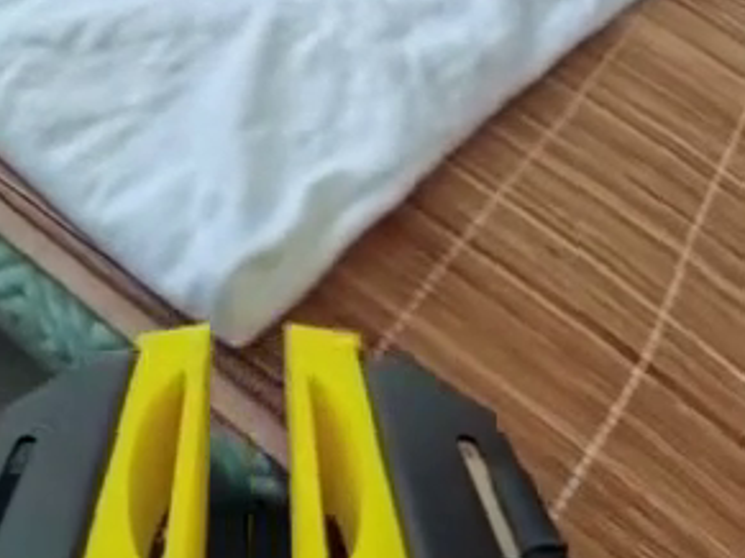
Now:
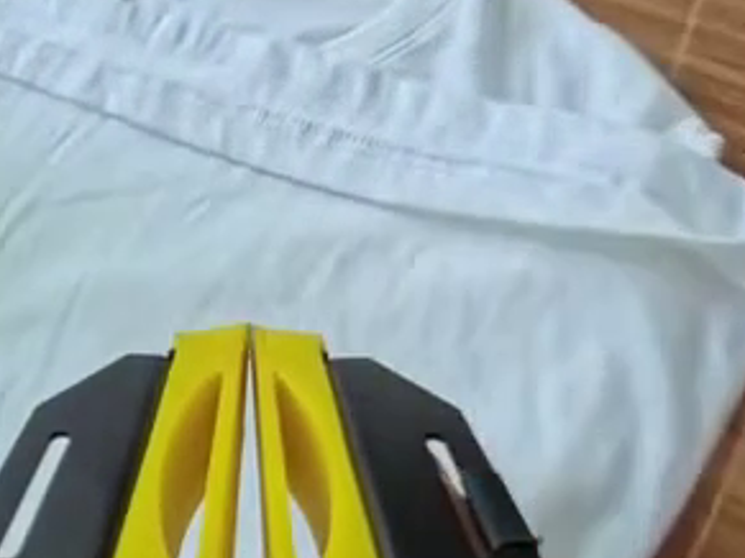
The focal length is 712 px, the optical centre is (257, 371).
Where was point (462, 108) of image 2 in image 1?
out of view
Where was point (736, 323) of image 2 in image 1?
out of view
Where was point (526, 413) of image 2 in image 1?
out of view
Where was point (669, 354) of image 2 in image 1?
out of view
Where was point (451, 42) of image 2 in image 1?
out of view
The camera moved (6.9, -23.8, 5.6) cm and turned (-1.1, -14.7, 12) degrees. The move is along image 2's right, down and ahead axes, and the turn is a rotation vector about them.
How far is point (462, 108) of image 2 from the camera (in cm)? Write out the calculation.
In image 1: out of view, so can't triangulate
Depth by eye ≈ 23.3 cm
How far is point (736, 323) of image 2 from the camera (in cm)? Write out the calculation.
In image 1: out of view, so can't triangulate
Depth by eye ≈ 17.9 cm
